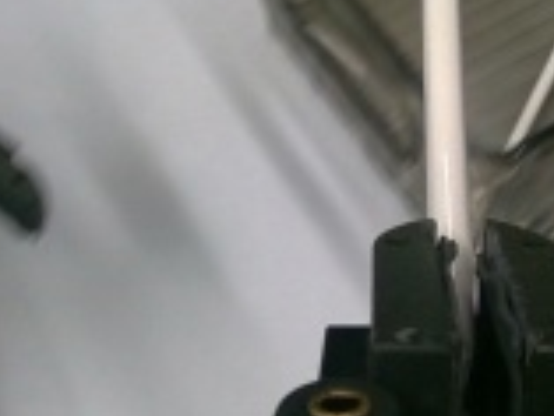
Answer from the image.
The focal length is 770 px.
* **measured depth of the surface at (86, 294):** 27.2 centimetres
* **the surface at (464, 241) distance to camera:** 9.5 centimetres
* **range to the surface at (171, 61):** 32.3 centimetres
